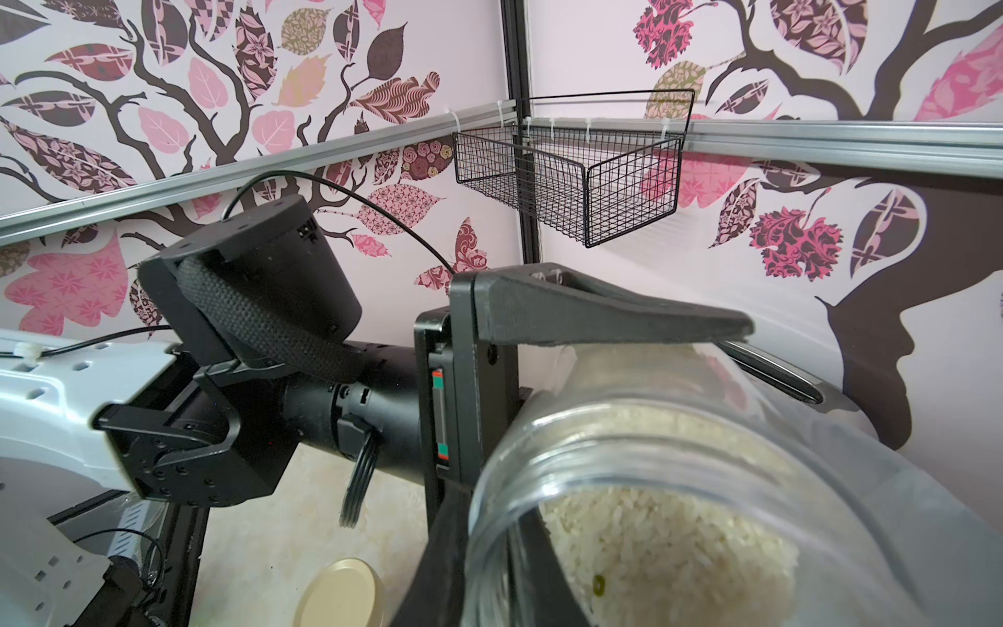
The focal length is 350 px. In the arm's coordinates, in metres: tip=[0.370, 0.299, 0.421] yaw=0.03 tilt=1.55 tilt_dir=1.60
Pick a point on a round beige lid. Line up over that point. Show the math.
Round beige lid: at (342, 597)
Spot straight below the gripper: (491, 502)
Error right in the image ≈ -0.172 m
Error up in the image ≈ 0.116 m (as if seen from straight overhead; perspective puts the point's pixel below the landing spot)
Image right, in the arm's axes = (cos(yaw), sin(yaw)) = (cos(0.03), sin(0.03)) = (1.000, 0.030)
Image up, in the arm's axes = (-sin(yaw), cos(yaw)) = (-0.030, 1.000)
Move = error right * image right + error up * image up = -0.172 * (1.000, 0.030) + 0.116 * (-0.030, 1.000) = (-0.175, 0.111) m
Target = tip + move = (0.370, 0.299) + (-0.175, 0.111) = (0.195, 0.410) m
Distance to move = sqrt((-0.175)^2 + 0.111^2) = 0.207 m
Lined up already (within 0.02 m)? 0.207 >= 0.02, so no
